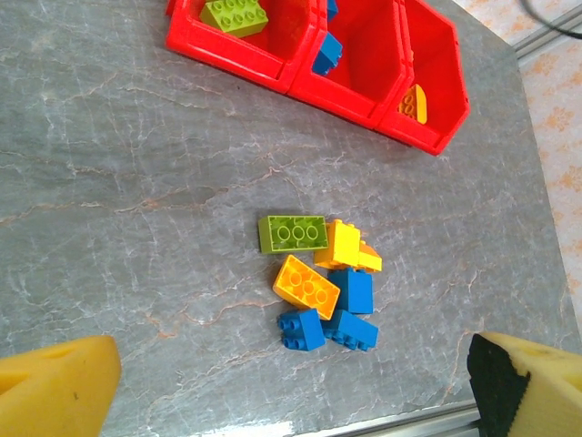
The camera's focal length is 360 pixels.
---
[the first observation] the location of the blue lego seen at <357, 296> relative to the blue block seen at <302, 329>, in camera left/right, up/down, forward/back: 2.1in right, 0.8in up and 1.6in forward
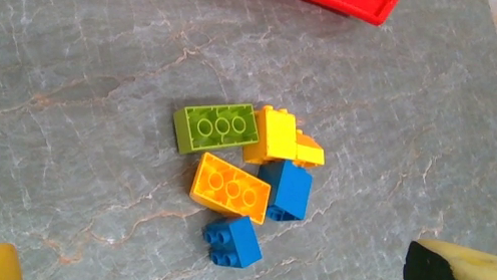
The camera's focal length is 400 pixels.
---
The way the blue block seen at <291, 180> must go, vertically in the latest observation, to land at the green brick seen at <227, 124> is up.
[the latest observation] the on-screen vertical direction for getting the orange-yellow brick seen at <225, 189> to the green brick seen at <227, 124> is up
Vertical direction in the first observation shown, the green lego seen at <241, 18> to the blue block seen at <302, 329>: down.
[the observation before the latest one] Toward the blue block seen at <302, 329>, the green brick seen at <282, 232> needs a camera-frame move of 0.7in right, 3.1in down and 1.3in back.
